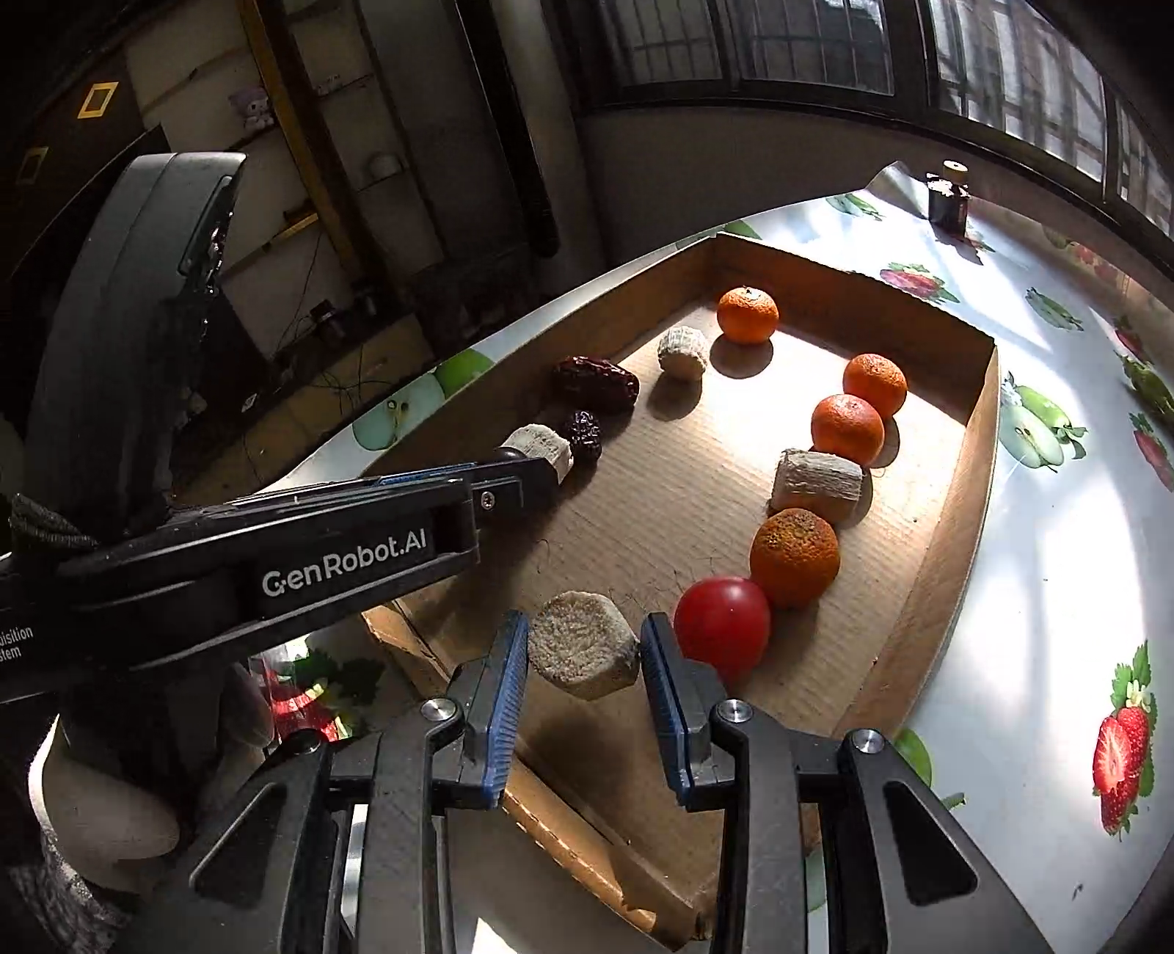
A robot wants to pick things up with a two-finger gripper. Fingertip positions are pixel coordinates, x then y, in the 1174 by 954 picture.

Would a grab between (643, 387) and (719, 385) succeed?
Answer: No

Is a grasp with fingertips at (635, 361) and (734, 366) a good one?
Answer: Yes

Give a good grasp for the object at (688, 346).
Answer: [[638, 368], [727, 365]]

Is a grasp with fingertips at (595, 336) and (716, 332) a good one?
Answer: No

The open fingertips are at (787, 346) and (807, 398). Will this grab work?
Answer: No

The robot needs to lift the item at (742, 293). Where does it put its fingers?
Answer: [[687, 327], [803, 327]]

